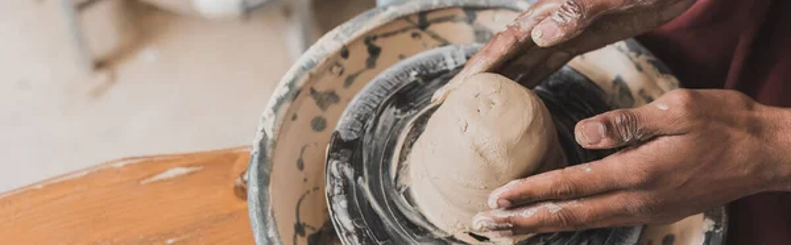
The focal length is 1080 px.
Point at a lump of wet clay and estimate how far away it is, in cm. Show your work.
Position in the image: (479, 149)
Edges: (419, 208), (534, 94)
Size in pixels = √((534 − 419)² + (208 − 94)²) = 162 px
Physical size ≈ 10.0 cm
Depth = focal length × physical size ÷ size in pixels = 1080 × 10.0 ÷ 162 = 66.7 cm
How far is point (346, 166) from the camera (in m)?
0.718
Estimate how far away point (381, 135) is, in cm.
73.7
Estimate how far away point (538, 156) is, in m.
0.665
